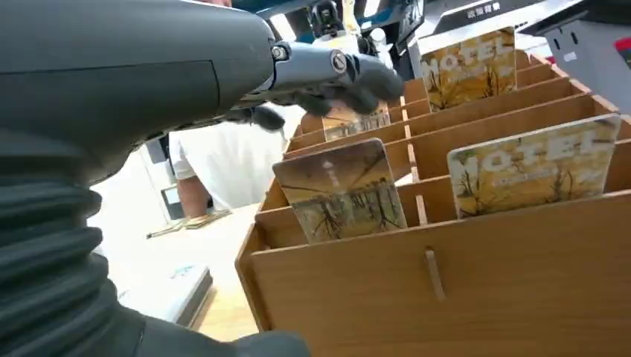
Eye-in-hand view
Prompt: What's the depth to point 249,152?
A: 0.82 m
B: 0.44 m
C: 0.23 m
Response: A

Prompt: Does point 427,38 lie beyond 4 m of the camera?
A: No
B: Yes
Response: B

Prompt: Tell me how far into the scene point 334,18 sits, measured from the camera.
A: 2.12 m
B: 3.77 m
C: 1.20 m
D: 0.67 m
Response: A

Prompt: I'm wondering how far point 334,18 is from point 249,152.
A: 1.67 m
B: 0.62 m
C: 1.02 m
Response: A

